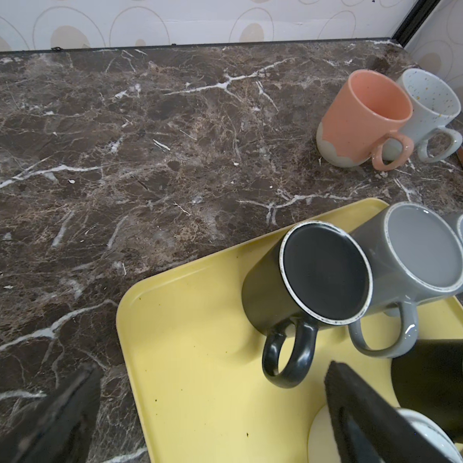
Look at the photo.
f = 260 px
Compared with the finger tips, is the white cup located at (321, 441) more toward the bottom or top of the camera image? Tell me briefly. The white cup located at (321, 441) is closer to the bottom edge than the finger tips.
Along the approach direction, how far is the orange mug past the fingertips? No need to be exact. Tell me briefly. Roughly 11 inches.
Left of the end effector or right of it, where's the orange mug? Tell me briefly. Easy: right.
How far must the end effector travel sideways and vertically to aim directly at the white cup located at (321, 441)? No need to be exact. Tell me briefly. The move is 4 inches right and 6 inches down.
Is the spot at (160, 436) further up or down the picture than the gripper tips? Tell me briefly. The spot at (160, 436) is further down in the picture.
